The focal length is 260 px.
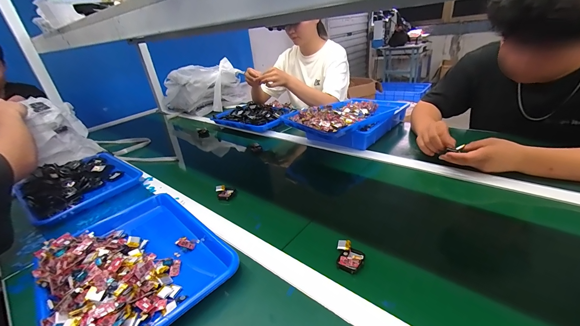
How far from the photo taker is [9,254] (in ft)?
1.657

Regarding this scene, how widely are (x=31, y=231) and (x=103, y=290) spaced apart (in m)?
0.357

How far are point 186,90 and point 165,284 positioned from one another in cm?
101.4

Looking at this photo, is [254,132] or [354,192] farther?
[254,132]

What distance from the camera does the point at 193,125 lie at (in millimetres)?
1352

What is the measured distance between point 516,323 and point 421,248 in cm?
49.8

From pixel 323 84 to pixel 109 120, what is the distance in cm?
150.7

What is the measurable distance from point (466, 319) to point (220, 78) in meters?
1.188

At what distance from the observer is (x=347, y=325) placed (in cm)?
32.7

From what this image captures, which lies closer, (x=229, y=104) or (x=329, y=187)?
(x=329, y=187)

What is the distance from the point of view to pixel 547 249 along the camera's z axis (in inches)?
26.53

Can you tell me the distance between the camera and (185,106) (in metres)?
1.280

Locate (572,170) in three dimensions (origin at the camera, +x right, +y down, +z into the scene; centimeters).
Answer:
(56.2, 1.4, 50.9)

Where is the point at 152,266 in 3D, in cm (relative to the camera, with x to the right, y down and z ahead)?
(-22.0, 16.6, 41.1)

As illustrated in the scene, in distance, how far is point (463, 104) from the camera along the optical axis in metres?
0.787

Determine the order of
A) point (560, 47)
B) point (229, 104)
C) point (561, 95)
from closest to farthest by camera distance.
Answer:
point (560, 47), point (561, 95), point (229, 104)

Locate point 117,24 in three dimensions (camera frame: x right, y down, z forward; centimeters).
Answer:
(-31.9, -25.5, 47.4)

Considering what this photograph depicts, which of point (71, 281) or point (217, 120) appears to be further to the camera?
point (217, 120)

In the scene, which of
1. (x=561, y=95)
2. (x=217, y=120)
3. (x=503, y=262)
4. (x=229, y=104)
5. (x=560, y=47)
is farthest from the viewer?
(x=229, y=104)

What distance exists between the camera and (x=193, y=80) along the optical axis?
46.21 inches

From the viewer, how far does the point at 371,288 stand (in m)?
0.377

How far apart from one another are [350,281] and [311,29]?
3.297 ft

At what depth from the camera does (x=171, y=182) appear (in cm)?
166.6
